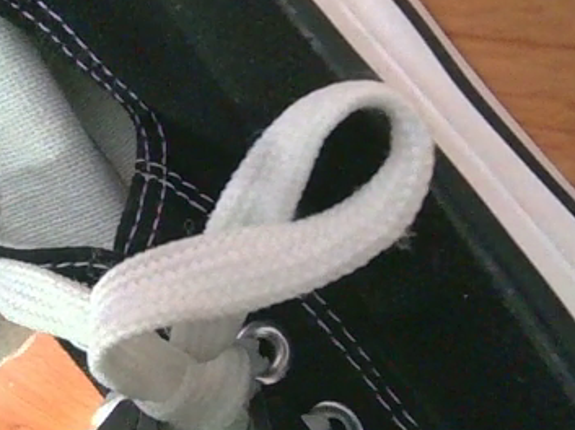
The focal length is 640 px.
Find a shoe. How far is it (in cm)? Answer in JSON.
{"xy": [492, 367], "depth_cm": 7.3}
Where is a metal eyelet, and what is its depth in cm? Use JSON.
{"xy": [274, 349], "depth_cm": 9.5}
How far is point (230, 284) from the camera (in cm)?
6.7
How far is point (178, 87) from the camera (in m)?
0.089
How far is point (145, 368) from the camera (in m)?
0.076
